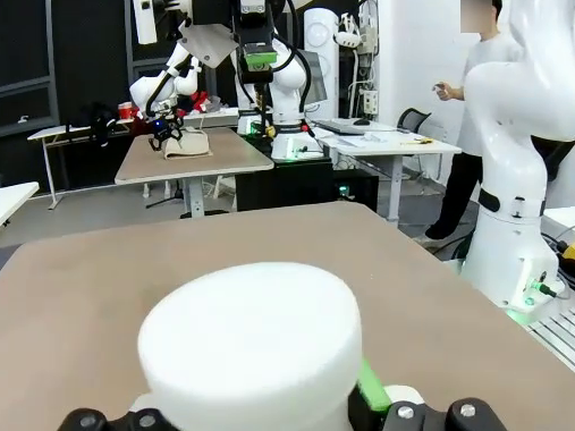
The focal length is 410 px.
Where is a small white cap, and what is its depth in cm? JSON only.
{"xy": [251, 349], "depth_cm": 10.2}
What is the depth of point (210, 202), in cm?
344.0
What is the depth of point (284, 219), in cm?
64.3
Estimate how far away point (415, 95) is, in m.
3.817
